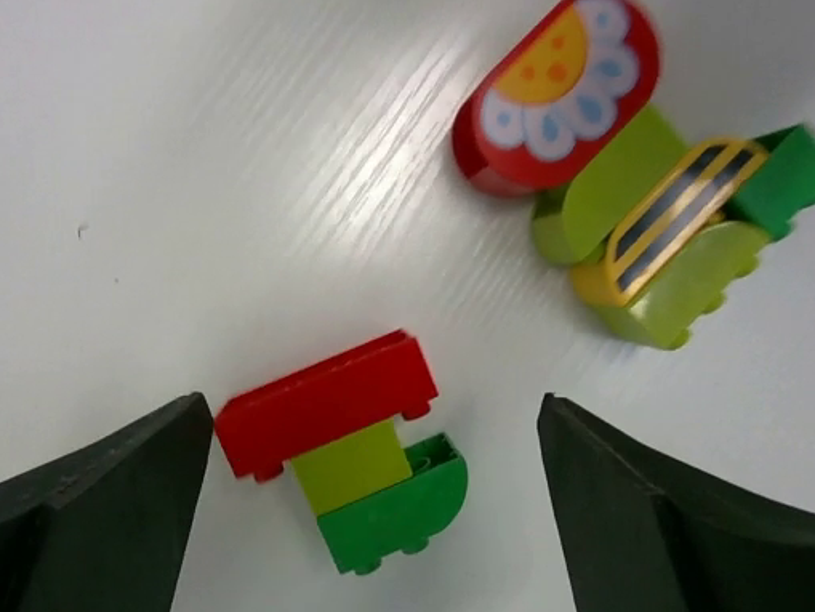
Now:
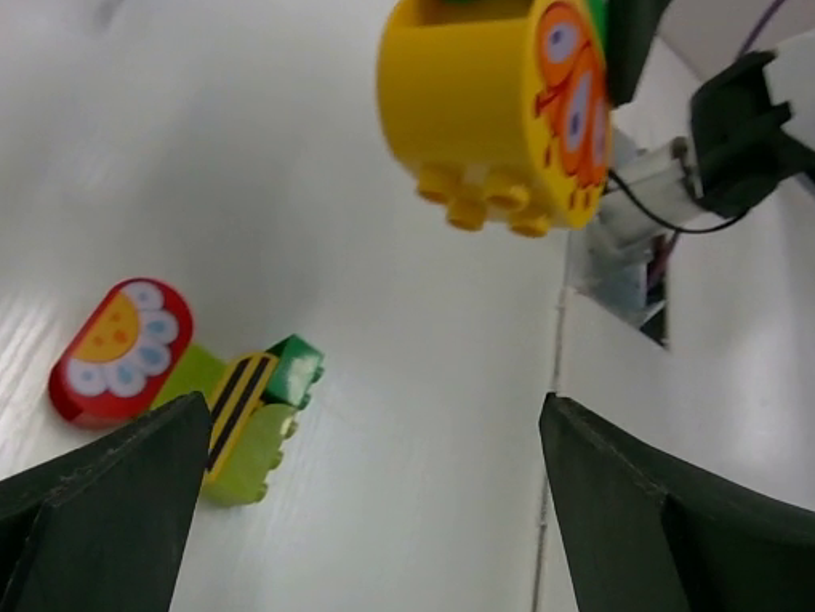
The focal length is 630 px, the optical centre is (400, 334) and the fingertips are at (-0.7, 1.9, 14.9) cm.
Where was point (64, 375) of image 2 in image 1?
[477, 112]
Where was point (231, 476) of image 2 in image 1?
[649, 309]
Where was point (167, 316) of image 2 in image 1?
[626, 55]
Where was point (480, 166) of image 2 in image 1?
out of view
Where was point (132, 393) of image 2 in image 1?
[552, 157]
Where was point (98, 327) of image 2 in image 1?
[533, 53]
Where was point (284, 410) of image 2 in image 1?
[747, 237]
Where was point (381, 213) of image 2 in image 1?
out of view
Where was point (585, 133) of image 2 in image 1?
out of view
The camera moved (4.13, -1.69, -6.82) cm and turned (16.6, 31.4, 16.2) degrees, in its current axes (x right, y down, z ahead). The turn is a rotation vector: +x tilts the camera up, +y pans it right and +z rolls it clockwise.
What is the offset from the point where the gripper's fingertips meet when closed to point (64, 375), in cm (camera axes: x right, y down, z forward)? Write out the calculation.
Match in image 1: (477, 112)
Lens distortion: small
Without the rotation = (477, 112) rotated by (-16.6, -31.4, -16.2) degrees = (77, 331)
Disparity in y = 331 − 375 = -44 px
Pixels from centre = 331 − 334 = -3 px
Depth = (focal length × move down − pixels from centre × move ahead) / disparity = (630 × (-1.69) − (-3) × (-6.82)) / (-44) = (-1064.7 − 20.46) / (-44) = -1085.16 / (-44) = 24.7 cm
Right of the camera = (x − centre x) × depth / focal length = (64 − 400) × 24.7 / 630 = -13.2 cm
Down from the camera = (y − centre y) × depth / focal length = (375 − 334) × 24.7 / 630 = 1.6 cm
From the fingertips = (right, down, depth) − fingertips = (-13.2, 1.6, 24.7) − (-0.7, 1.9, 14.9) = (-12.5, -0.3, 9.8) cm
Between the fingers? no
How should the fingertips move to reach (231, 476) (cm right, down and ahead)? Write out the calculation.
Match in image 1: (649, 309)
Lens distortion: small
Without the rotation = (649, 309) rotated by (-16.6, -31.4, -16.2) degrees = (304, 475)
Disparity in x = 304 − 231 = 73 px
Pixels from centre = 304 − 400 = -96 px
Depth = (focal length × move right − pixels from centre × move ahead) / disparity = (630 × 4.13 − (-96) × (-6.82)) / 73 = (2601.9 − 654.72) / 73 = 1947.18 / 73 = 26.7 cm
Right of the camera = (x − centre x) × depth / focal length = (231 − 400) × 26.7 / 630 = -7.2 cm
Down from the camera = (y − centre y) × depth / focal length = (476 − 334) × 26.7 / 630 = 6.0 cm
From the fingertips = (right, down, depth) − fingertips = (-7.2, 6.0, 26.7) − (-0.7, 1.9, 14.9) = (-6.5, 4.1, 11.8) cm
Between the fingers? no
